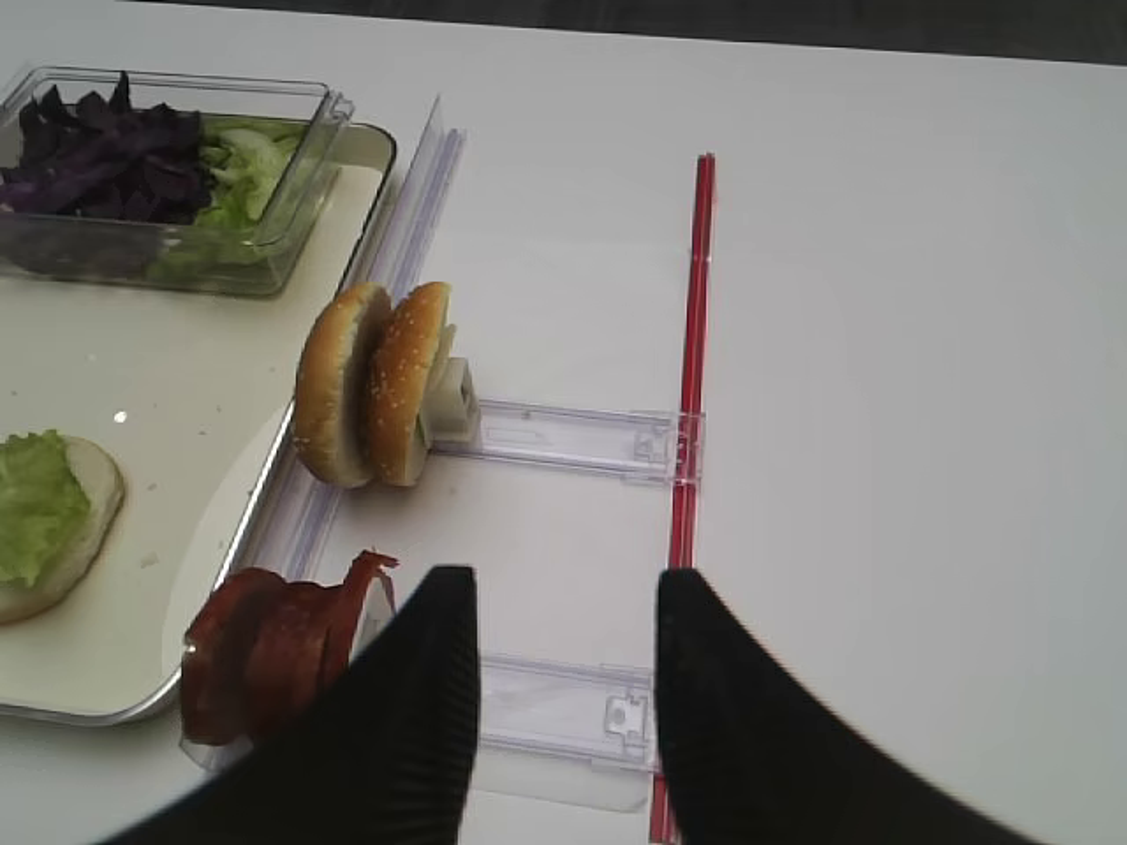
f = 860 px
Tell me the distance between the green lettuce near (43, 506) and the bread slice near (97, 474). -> ~2.9 cm
